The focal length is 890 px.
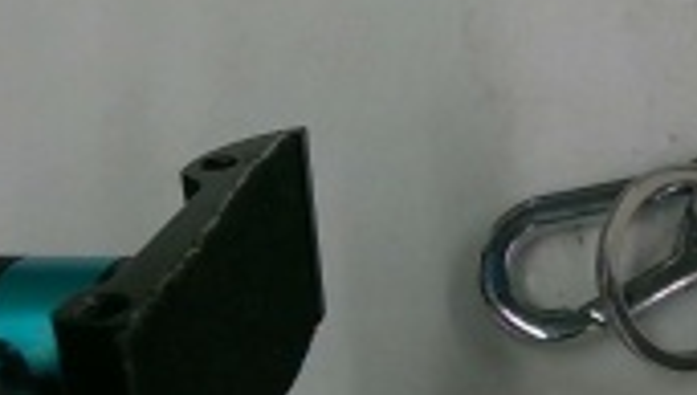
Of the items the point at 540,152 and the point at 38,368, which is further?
the point at 540,152

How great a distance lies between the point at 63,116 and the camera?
0.163 metres

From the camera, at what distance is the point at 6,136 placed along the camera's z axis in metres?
0.165

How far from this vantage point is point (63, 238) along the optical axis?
157mm

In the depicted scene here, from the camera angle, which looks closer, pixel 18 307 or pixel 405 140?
pixel 18 307

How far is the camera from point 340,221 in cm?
14.6

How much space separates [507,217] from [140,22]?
0.074 metres

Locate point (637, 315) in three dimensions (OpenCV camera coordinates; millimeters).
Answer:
(43, 18, 127)

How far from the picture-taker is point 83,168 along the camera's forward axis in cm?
16.0

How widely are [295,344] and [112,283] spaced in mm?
26

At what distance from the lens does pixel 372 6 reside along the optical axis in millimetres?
154

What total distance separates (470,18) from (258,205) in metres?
0.073

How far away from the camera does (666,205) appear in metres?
0.129

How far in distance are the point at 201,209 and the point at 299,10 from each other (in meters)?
0.080

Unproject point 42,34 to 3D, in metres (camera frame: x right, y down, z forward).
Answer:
(-0.052, -0.029, 0.168)

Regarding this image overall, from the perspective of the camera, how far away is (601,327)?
0.419 ft

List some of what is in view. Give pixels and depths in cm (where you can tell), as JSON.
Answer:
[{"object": "metal clip", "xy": [584, 266], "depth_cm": 13.4}, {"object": "key ring", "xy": [674, 266]}]

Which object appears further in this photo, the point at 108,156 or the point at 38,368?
the point at 108,156
